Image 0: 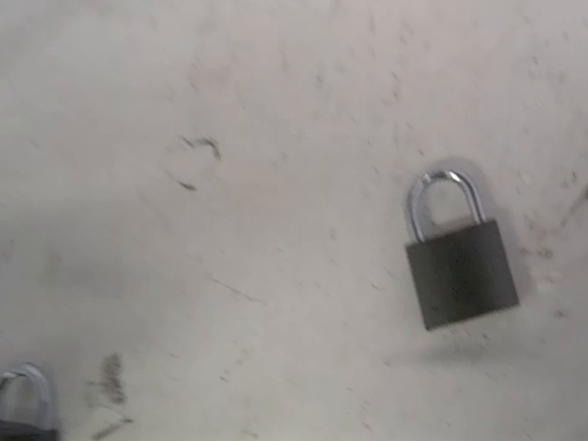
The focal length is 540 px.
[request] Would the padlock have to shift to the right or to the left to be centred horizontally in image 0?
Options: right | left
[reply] left
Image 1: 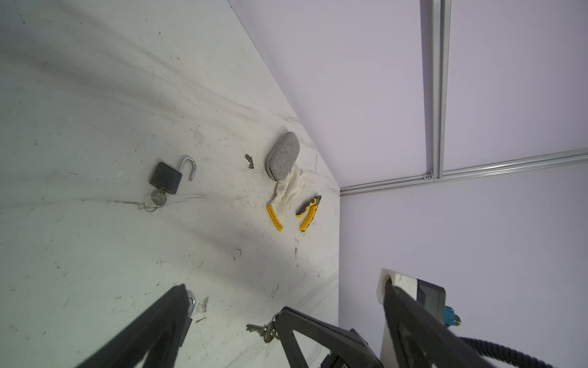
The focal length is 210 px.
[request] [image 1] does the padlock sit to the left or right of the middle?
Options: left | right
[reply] left
